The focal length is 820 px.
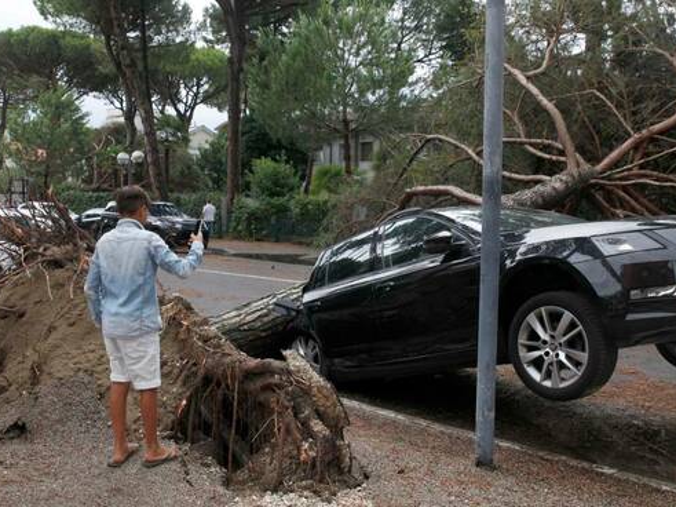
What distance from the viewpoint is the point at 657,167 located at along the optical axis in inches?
494

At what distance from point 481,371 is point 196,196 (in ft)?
110

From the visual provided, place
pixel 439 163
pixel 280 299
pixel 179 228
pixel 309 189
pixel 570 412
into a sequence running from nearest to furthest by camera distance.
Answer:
pixel 570 412, pixel 280 299, pixel 439 163, pixel 179 228, pixel 309 189

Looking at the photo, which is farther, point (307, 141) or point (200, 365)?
point (307, 141)

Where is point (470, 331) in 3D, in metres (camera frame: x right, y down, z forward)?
(0.93, 0.55, 5.81)

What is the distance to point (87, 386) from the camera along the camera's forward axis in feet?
16.6

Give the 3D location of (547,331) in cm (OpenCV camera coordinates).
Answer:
(134, 50, 527)

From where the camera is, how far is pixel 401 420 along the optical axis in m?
6.04

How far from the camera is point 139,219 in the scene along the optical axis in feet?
14.2

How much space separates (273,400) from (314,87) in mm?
28831

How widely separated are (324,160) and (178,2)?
1901cm

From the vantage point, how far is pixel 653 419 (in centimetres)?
638

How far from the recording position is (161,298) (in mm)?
5686

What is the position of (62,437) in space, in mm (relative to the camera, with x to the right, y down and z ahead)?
(-1586, 1058, 4706)

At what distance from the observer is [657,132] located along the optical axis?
11.9 metres

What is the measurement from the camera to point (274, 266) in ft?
69.9

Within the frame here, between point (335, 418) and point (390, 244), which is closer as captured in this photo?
point (335, 418)

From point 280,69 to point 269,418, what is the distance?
29565 mm

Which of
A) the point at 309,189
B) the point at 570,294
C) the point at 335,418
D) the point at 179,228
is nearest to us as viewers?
the point at 335,418

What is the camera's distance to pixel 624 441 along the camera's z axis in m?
5.91

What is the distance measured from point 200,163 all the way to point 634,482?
45.8 m

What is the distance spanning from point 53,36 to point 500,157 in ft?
170

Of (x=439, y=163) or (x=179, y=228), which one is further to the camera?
(x=179, y=228)
